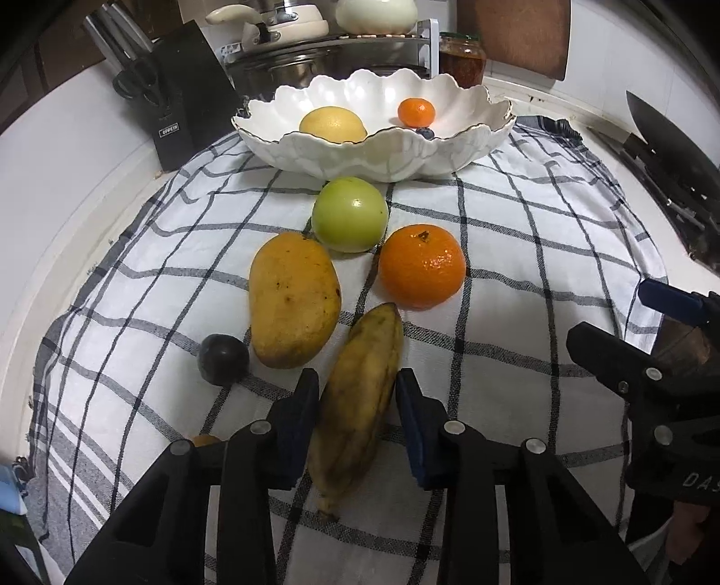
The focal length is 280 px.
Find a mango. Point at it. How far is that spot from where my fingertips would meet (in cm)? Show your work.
Where the fingertips would meet: at (356, 377), depth ≈ 13.1 cm
Mango: at (293, 297), depth ≈ 12.7 cm
Forward = object depth − fingertip depth = 12.7 − 13.1 = -0.4 cm
Right of the fingertips ≈ -2.9 cm
Down from the fingertips ≈ -3.8 cm
Straight-line distance = √(forward² + right² + down²) = √((-0.4)² + (-2.9)² + (-3.8)²) = 4.8 cm
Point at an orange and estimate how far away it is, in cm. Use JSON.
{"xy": [422, 266], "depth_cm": 13.2}
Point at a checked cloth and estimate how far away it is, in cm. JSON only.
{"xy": [518, 270], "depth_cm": 16.3}
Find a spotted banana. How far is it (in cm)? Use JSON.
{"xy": [360, 405], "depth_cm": 10.5}
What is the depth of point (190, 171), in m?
0.271
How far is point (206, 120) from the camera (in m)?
0.295
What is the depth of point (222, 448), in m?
0.072
